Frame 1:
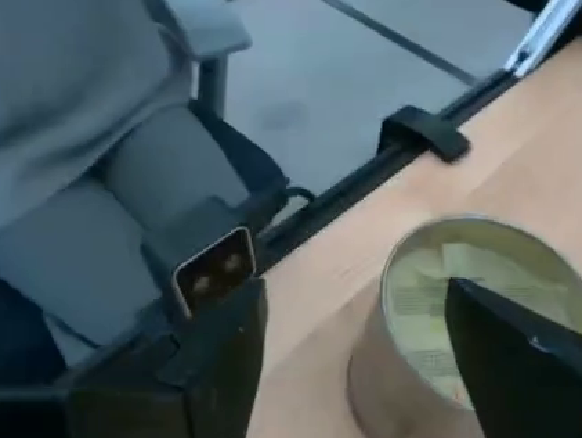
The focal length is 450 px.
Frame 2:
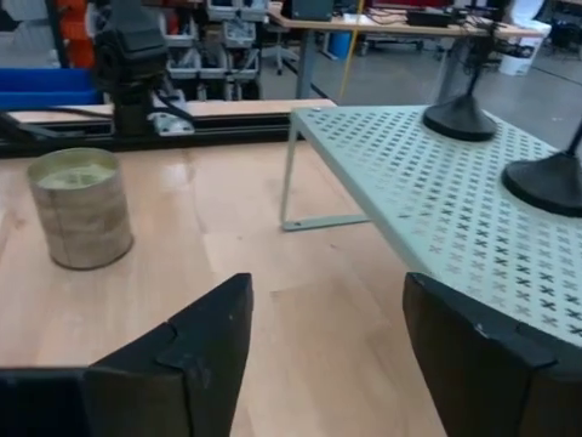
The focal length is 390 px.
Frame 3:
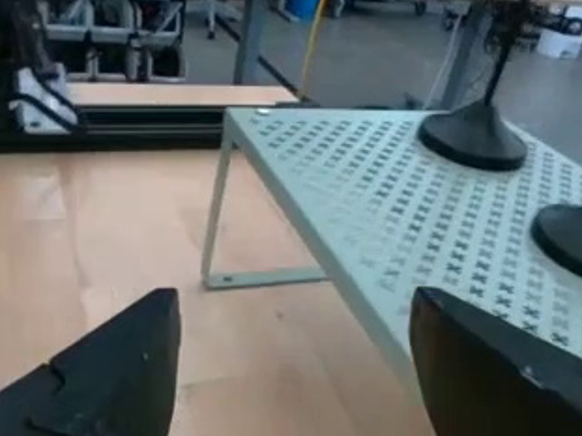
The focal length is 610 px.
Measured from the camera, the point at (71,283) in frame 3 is 415 mm away.
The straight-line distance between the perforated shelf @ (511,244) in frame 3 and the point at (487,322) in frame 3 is 222 mm.
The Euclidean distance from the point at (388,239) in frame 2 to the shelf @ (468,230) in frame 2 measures 47 mm.
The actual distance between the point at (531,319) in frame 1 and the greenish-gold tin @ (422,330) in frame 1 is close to 67 mm.
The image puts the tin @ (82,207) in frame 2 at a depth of 326 mm.
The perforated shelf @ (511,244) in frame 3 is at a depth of 301 mm.
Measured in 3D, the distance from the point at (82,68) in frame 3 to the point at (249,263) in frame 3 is 1889 mm.
